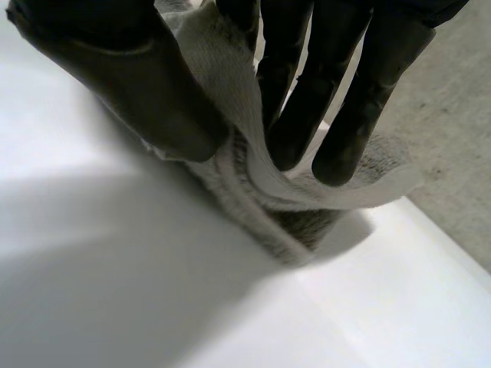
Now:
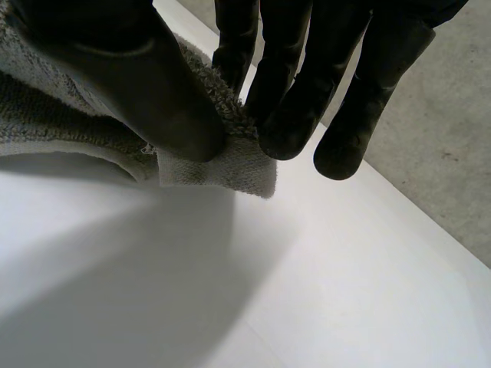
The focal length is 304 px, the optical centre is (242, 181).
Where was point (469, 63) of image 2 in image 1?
out of view
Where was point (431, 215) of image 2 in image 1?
out of view
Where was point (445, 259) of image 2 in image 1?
out of view
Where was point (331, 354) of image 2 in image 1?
out of view
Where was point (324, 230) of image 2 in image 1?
[464, 335]
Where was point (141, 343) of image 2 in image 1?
out of view
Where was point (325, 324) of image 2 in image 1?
out of view
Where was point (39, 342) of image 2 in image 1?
out of view
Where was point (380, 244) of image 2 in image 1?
out of view
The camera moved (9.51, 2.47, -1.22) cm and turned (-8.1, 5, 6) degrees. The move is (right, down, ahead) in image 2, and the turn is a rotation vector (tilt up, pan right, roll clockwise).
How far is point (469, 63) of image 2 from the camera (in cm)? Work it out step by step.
Match in image 1: out of view, so can't triangulate
Estimated depth ~ 51.1 cm
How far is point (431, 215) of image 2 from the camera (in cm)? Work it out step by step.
Match in image 1: out of view, so can't triangulate
Estimated depth ~ 59.2 cm
